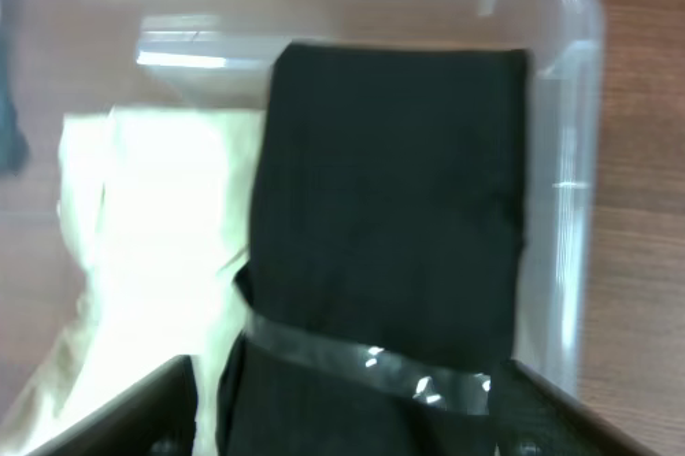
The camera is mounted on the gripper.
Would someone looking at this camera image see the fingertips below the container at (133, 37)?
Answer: yes
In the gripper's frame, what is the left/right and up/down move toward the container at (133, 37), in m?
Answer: 0.157 m to the left; 0.056 m up
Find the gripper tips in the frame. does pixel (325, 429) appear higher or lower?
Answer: lower
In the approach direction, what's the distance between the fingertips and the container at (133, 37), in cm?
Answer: 26.2 cm
